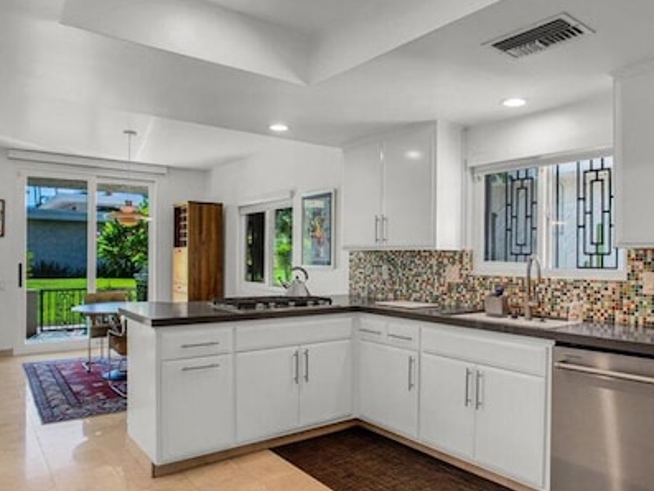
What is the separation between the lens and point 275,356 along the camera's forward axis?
3.48 metres

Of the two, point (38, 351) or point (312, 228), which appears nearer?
point (312, 228)

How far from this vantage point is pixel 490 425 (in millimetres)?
2824

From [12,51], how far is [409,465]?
10.4ft

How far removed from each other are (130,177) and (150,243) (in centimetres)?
96

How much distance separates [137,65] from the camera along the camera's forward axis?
2888 mm

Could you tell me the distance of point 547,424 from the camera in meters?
2.53

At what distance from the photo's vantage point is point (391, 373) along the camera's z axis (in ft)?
11.6

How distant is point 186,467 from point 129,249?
17.3ft

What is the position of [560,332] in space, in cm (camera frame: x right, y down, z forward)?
(116, 43, 248)

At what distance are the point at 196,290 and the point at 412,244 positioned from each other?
440 centimetres

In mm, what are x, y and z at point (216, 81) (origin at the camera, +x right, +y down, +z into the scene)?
(-598, -905, 3082)

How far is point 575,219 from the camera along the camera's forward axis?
321 centimetres

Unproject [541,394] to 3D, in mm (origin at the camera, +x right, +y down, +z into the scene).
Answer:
(1096, 763, 2561)

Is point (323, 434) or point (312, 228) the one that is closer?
point (323, 434)

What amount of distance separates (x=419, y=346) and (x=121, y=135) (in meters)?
4.36

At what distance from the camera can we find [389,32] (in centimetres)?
255

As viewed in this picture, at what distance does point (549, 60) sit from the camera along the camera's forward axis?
8.29ft

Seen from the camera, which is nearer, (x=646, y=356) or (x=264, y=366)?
(x=646, y=356)

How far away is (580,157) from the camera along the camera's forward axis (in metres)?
3.15

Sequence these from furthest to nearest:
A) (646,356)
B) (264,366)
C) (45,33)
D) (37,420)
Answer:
(37,420) → (264,366) → (45,33) → (646,356)

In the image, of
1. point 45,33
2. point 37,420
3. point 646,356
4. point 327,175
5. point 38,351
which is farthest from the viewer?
point 38,351

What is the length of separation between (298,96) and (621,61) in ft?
5.89
